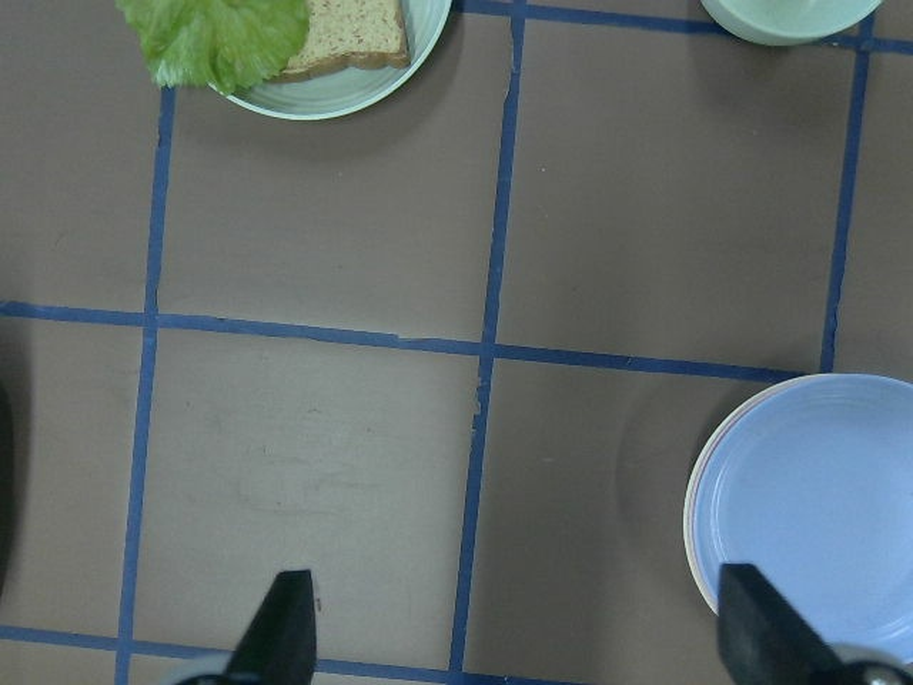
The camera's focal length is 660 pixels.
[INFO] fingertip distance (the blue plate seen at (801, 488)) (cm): 38.9
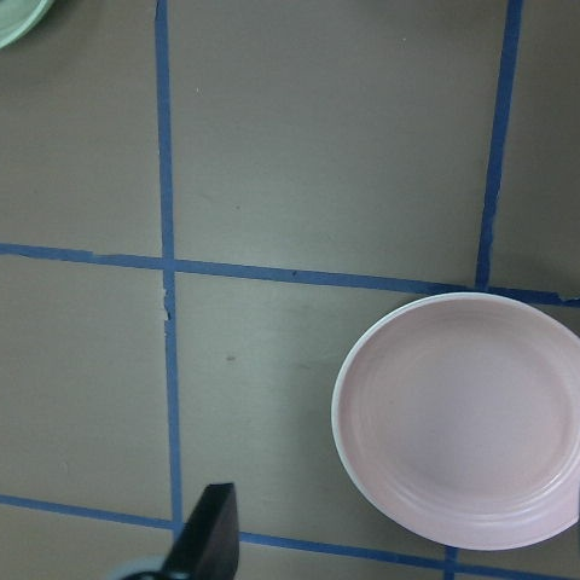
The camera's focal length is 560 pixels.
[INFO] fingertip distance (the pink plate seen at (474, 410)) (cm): 28.5
